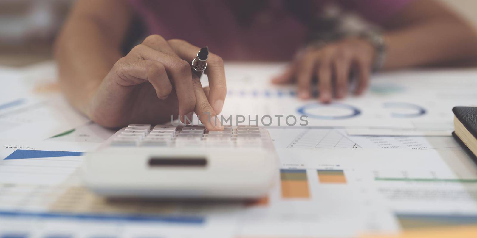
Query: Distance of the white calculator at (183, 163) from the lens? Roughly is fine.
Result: Depth: 23 centimetres.
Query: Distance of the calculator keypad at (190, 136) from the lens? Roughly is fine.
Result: Depth: 27 centimetres.
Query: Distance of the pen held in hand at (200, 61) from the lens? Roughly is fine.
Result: Depth: 27 centimetres.
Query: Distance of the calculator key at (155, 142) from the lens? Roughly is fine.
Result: Depth: 25 centimetres.
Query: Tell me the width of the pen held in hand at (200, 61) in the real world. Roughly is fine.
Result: 1 centimetre or so.
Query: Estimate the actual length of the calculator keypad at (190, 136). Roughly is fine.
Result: It's about 12 centimetres long.
